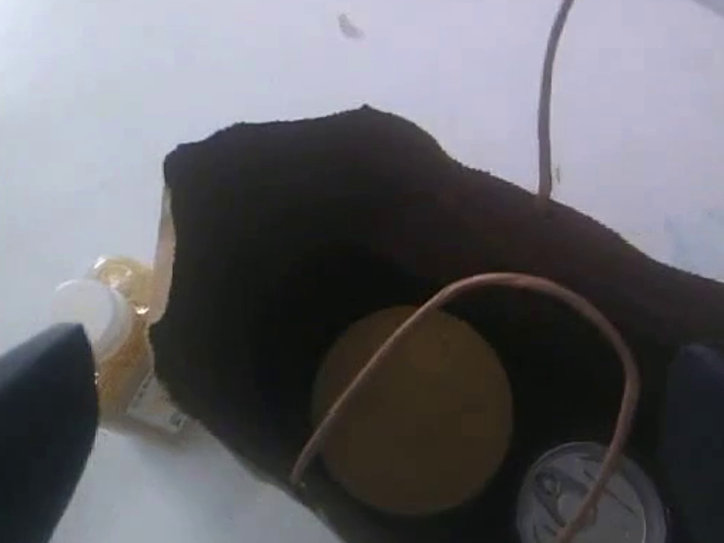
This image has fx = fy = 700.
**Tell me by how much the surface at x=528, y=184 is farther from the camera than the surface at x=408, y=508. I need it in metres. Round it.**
0.23 metres

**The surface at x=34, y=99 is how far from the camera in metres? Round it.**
0.63 metres

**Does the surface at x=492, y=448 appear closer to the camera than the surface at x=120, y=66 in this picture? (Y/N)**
Y

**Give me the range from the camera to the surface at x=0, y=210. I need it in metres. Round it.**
0.58 metres

